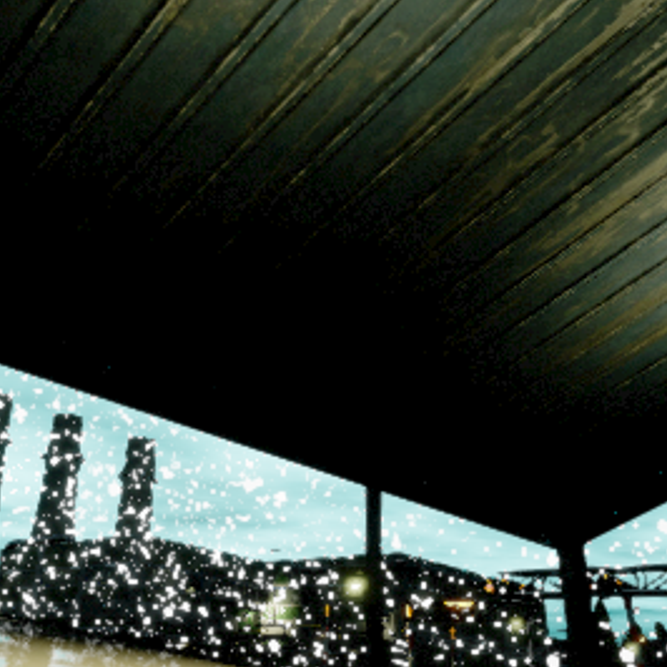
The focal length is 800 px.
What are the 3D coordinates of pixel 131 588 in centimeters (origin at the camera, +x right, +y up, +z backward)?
(-1792, -2224, -6823)

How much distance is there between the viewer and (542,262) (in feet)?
22.1

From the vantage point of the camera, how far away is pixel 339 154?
17.1 feet

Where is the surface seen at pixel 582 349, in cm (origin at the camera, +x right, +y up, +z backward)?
(215, -14, -796)

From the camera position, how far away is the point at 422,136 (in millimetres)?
5331

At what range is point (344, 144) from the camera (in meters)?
5.16

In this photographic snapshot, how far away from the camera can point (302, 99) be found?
15.7 feet

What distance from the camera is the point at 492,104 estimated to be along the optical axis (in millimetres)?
5320

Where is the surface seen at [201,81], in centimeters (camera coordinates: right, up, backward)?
(-77, 143, -446)

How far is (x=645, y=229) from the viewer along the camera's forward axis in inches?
269

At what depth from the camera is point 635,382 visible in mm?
8733

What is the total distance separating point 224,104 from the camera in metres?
4.62
